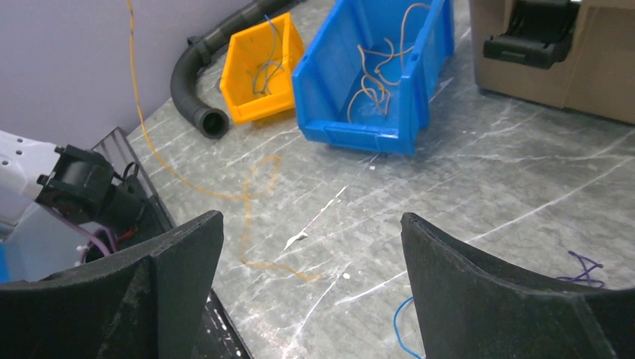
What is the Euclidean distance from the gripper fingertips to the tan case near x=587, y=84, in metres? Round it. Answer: 0.34 metres
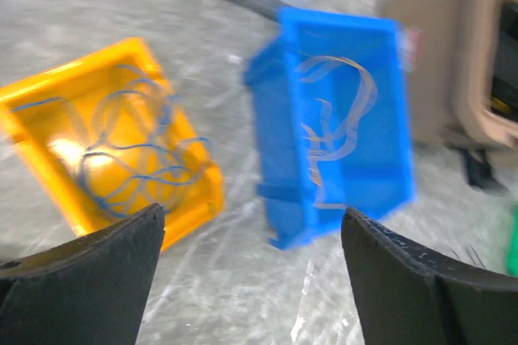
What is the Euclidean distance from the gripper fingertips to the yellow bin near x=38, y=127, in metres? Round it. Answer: 0.25 metres
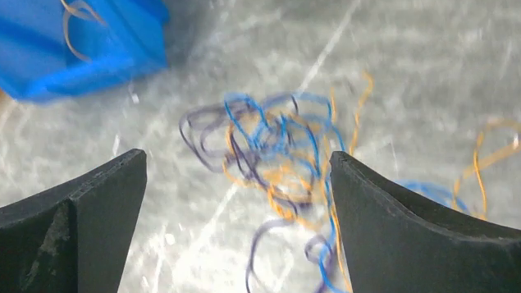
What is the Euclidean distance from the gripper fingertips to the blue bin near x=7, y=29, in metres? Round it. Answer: 0.31 metres
